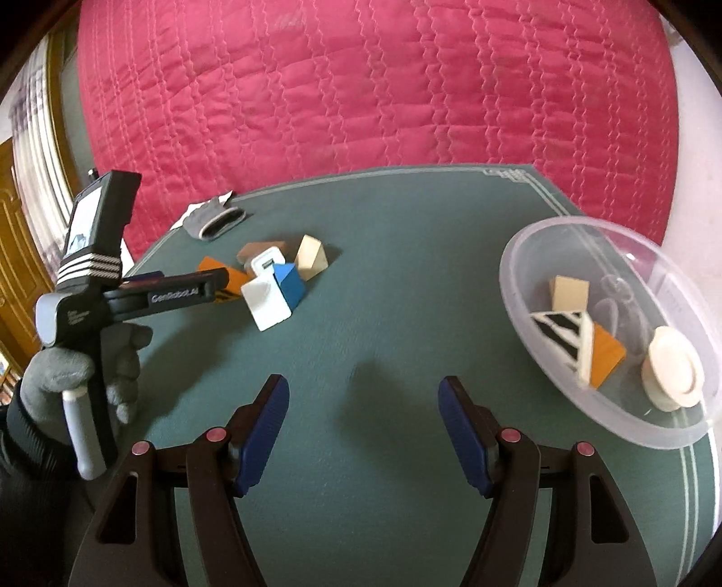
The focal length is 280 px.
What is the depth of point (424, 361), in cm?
17.2
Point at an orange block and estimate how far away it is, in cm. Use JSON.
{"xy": [237, 278], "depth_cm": 26.3}
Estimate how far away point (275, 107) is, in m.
0.432
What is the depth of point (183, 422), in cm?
16.2
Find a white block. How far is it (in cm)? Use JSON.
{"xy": [264, 298], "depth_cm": 22.3}
